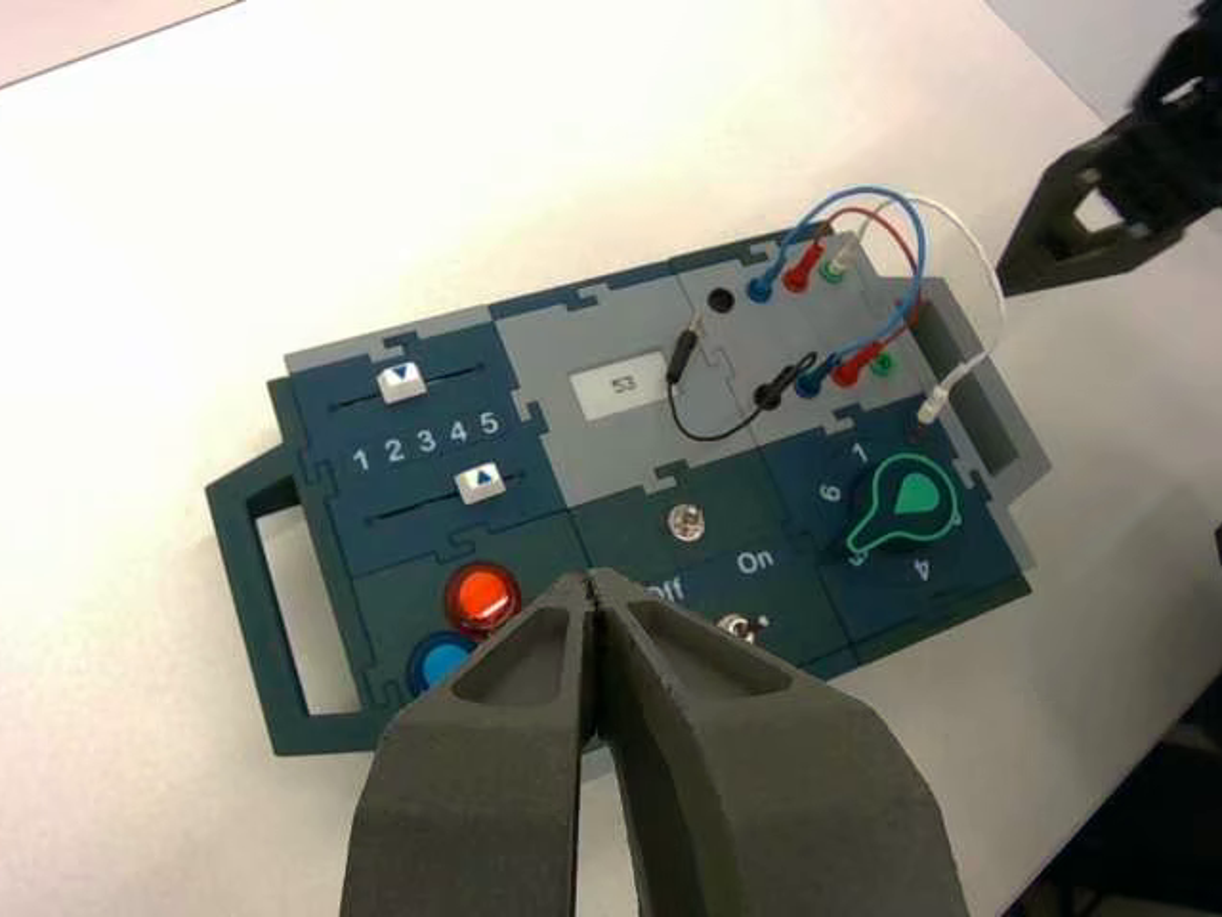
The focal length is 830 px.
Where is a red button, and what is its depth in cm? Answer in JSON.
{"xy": [484, 591], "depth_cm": 34.5}
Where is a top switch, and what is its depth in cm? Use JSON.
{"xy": [398, 381], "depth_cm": 37.4}
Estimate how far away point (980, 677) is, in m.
0.47
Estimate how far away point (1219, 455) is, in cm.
54.3
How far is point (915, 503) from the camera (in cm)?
37.7
